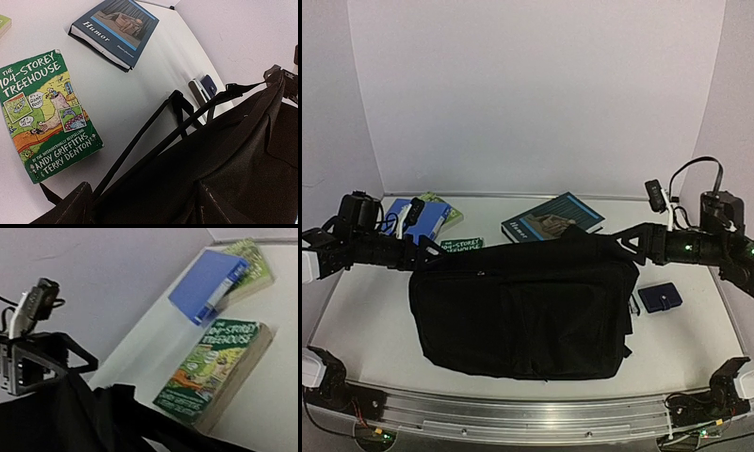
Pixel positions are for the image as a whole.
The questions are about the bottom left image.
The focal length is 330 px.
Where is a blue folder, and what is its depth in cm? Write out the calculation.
Location: (209, 283)
Edges: (183, 313), (230, 255)
Size in the image = sqrt((230 - 183)^2 + (313 - 255)^2) = 75 px
Physical size ≈ 15.8 cm
Distance = focal length * physical size / size in the image = 330 * 15.8 / 75 = 69.5 cm
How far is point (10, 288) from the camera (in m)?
0.663
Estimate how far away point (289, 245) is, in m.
0.641
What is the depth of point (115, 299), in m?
0.813
